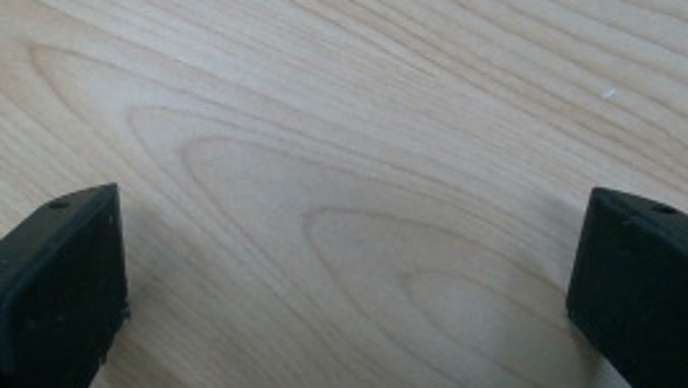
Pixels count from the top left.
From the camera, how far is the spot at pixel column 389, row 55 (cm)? 12.9 cm.
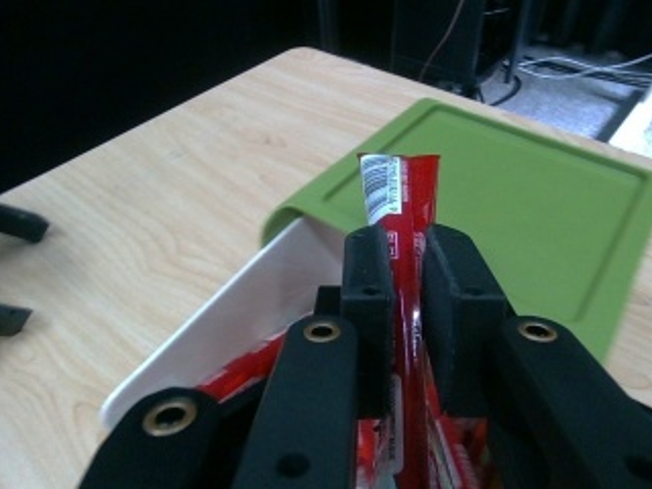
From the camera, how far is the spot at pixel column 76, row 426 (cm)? 27.1 cm.
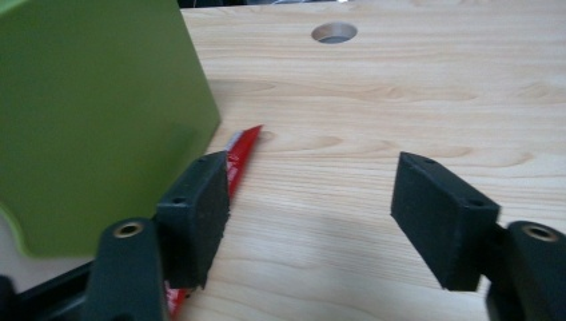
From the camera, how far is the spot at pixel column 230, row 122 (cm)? 24.2 cm.
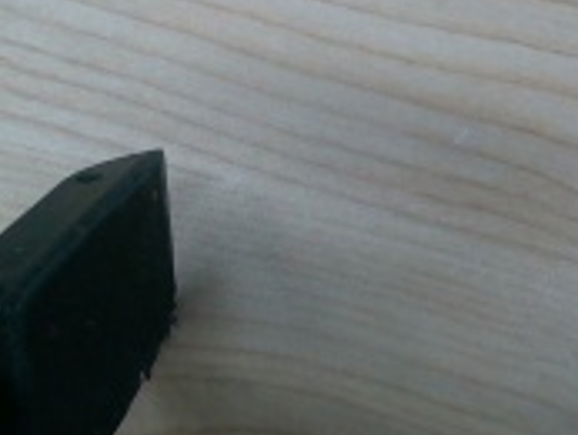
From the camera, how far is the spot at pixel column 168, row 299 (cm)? 10.5 cm.
